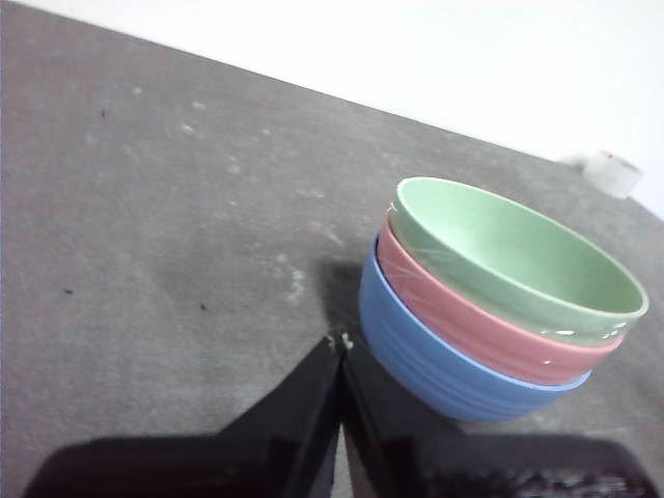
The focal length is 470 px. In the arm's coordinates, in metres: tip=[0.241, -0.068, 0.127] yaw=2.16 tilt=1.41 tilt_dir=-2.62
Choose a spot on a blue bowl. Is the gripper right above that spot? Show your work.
Blue bowl: pixel (458, 386)
Spot straight below the gripper: below the image
Offset right in the image: about 0.099 m
Offset up in the image: about 0.084 m
Image right, in the arm's axes = (cos(yaw), sin(yaw)) = (cos(2.16), sin(2.16)) = (-0.556, 0.831)
Image up, in the arm's axes = (-sin(yaw), cos(yaw)) = (-0.831, -0.556)
Move = offset right * image right + offset up * image up = 0.099 * (-0.556, 0.831) + 0.084 * (-0.831, -0.556) = (-0.125, 0.036) m
Target = tip + move = (0.241, -0.068) + (-0.125, 0.036) = (0.116, -0.032) m
Distance to move = sqrt((-0.125)^2 + 0.036^2) = 0.130 m
Lined up (within 0.02 m)? 0.130 >= 0.02, so no
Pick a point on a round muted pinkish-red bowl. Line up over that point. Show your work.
Round muted pinkish-red bowl: pixel (524, 355)
Spot straight below the gripper: below the image
Offset right in the image: about 0.113 m
Offset up in the image: about 0.075 m
Image right, in the arm's axes = (cos(yaw), sin(yaw)) = (cos(2.16), sin(2.16)) = (-0.556, 0.831)
Image up, in the arm's axes = (-sin(yaw), cos(yaw)) = (-0.831, -0.556)
Move = offset right * image right + offset up * image up = 0.113 * (-0.556, 0.831) + 0.075 * (-0.831, -0.556) = (-0.125, 0.052) m
Target = tip + move = (0.241, -0.068) + (-0.125, 0.052) = (0.116, -0.016) m
Distance to move = sqrt((-0.125)^2 + 0.052^2) = 0.135 m
Lined up before moving (within 0.02 m)? 0.135 >= 0.02, so no
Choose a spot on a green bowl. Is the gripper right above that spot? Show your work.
Green bowl: pixel (503, 254)
Spot straight below the gripper: below the image
Offset right in the image: about 0.149 m
Offset up in the image: about 0.203 m
Image right, in the arm's axes = (cos(yaw), sin(yaw)) = (cos(2.16), sin(2.16)) = (-0.556, 0.831)
Image up, in the arm's axes = (-sin(yaw), cos(yaw)) = (-0.831, -0.556)
Move = offset right * image right + offset up * image up = 0.149 * (-0.556, 0.831) + 0.203 * (-0.831, -0.556) = (-0.252, 0.011) m
Target = tip + move = (0.241, -0.068) + (-0.252, 0.011) = (-0.011, -0.057) m
Distance to move = sqrt((-0.252)^2 + 0.011^2) = 0.252 m
Lined up (within 0.02 m)? 0.252 >= 0.02, so no
